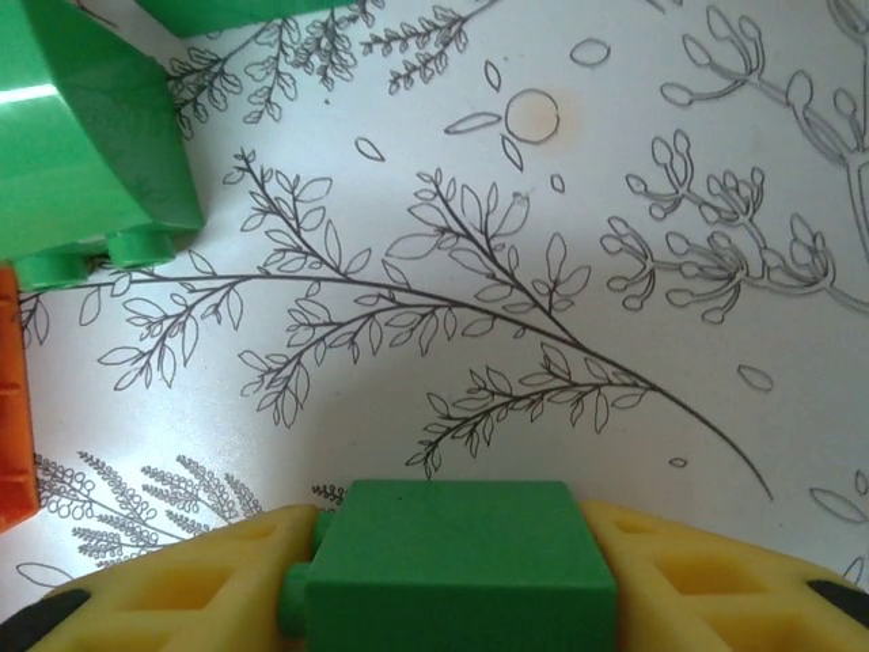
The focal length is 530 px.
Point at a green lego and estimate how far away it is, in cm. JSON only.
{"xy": [455, 571], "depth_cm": 6.7}
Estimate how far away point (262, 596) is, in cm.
6.6
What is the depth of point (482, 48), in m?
0.087
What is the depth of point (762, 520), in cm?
9.3
